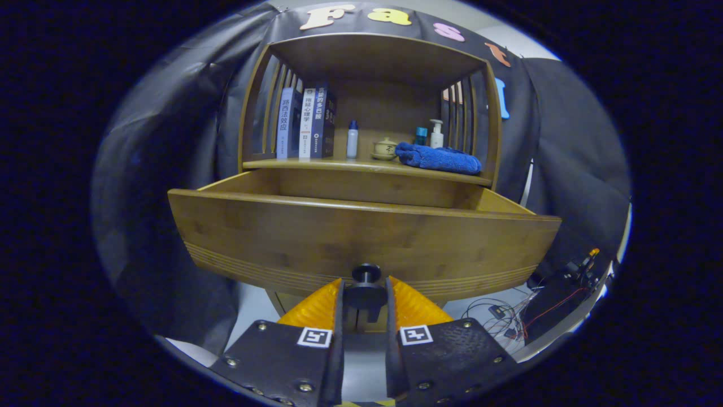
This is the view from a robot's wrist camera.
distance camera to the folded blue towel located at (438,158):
13.7 inches.
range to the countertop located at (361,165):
12.6 inches.
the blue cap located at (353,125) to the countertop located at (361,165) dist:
11.6 inches.
